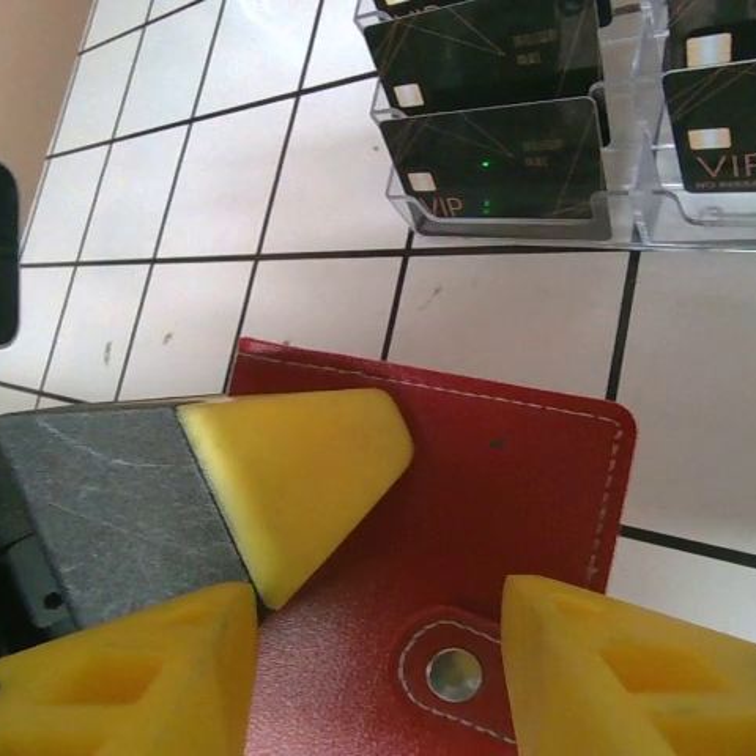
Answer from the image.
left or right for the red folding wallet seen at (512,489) right
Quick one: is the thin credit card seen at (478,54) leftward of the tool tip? no
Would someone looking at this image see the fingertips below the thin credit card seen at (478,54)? yes
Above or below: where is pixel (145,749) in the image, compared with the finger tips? below
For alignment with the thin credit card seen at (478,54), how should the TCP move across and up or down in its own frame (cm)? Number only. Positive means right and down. 3.6, -7.9
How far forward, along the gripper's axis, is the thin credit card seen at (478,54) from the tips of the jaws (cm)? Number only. 17.1
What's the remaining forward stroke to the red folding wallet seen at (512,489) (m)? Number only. 0.024
